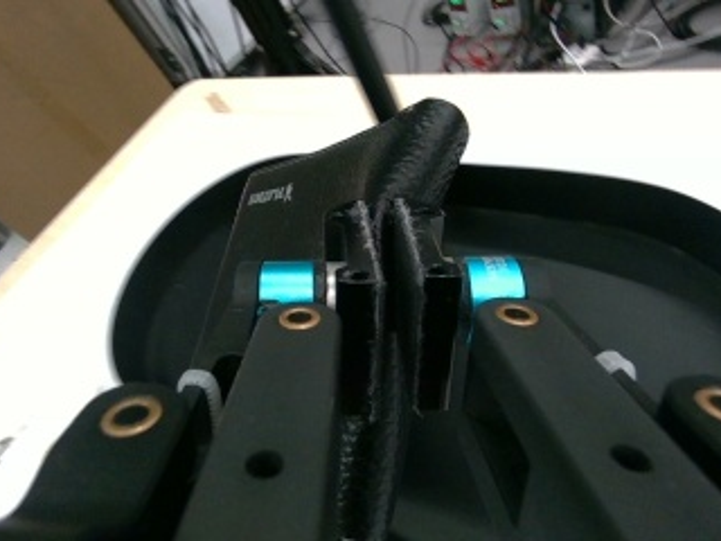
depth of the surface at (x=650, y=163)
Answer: It's roughly 218 mm from the lens.
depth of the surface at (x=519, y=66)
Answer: It's roughly 1301 mm from the lens.
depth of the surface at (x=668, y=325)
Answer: It's roughly 169 mm from the lens.
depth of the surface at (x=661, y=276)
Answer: It's roughly 179 mm from the lens.
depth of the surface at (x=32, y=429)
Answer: It's roughly 270 mm from the lens.
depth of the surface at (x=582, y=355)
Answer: It's roughly 68 mm from the lens.
